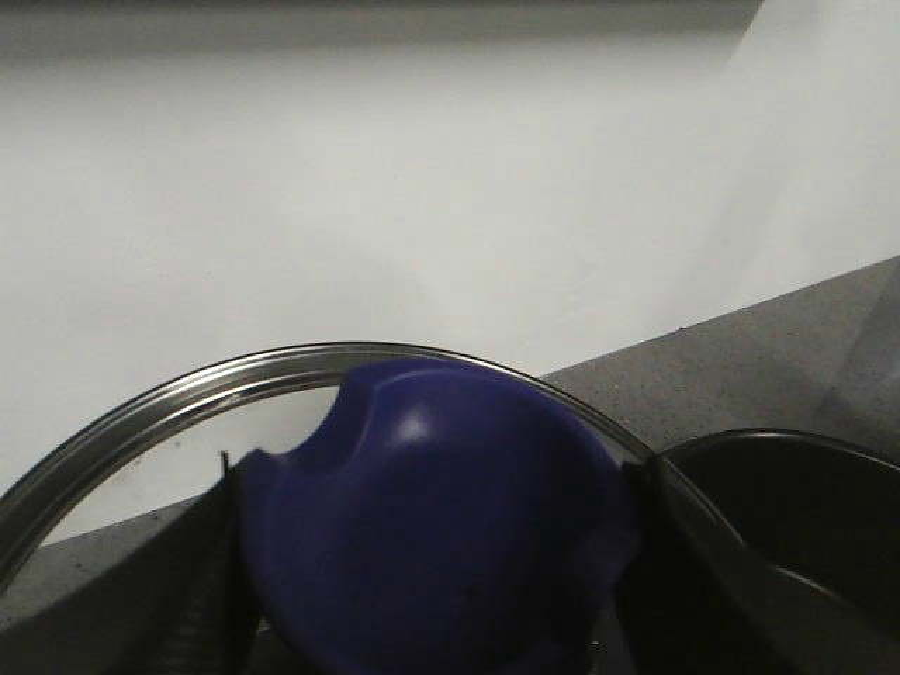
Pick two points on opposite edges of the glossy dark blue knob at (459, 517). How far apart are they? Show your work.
Physical size ≈ 5.6 cm
Edges: (242, 517), (633, 517)
Size in the image = 633 − 242 = 391 px
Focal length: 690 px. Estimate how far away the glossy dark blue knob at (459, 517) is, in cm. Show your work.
Distance = focal length × physical size ÷ size in the image = 690 × 5.6 ÷ 391 = 9.9 cm
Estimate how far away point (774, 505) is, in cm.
32.6
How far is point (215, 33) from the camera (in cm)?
28.4
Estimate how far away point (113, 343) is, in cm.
33.2
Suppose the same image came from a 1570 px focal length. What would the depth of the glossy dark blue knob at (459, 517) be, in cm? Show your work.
Distance = focal length × physical size ÷ size in the image = 1570 × 5.6 ÷ 391 = 22.5 cm
